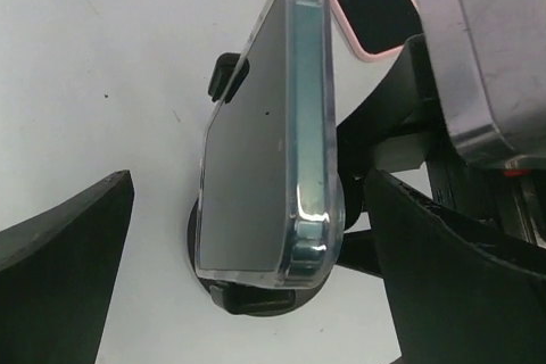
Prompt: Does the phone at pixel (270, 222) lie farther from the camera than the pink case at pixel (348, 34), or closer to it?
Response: closer

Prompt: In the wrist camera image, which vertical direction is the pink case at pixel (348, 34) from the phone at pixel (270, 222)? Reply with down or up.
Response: up

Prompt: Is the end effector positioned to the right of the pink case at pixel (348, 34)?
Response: no

